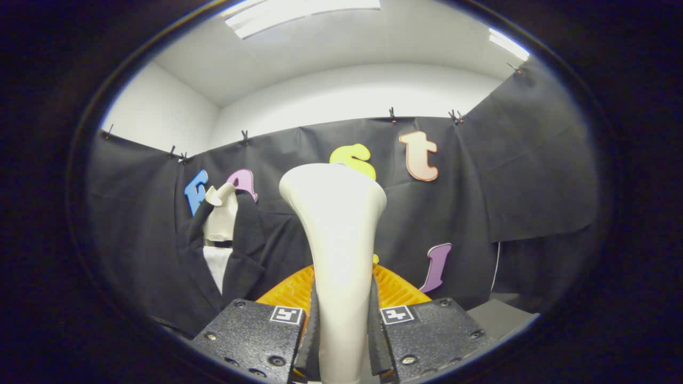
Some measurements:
[INFO] the point at [334, 90] camera distance: 87.6 cm
[INFO] the pale cream mannequin torso at pixel [221, 216] depth value: 28.2 cm
[INFO] camera depth of the black cloth wall at pixel [480, 213]: 64.8 cm
[INFO] the white room wall at pixel [347, 96]/the dark suit jacket at pixel [251, 250] farther from lens: The white room wall
[INFO] farther from camera (the point at [473, 240] vs the point at [406, 99]): The point at [406, 99]
[INFO] measured depth of the point at [224, 163]: 71.5 cm
[INFO] viewer distance to the point at [469, 238]: 66.0 cm
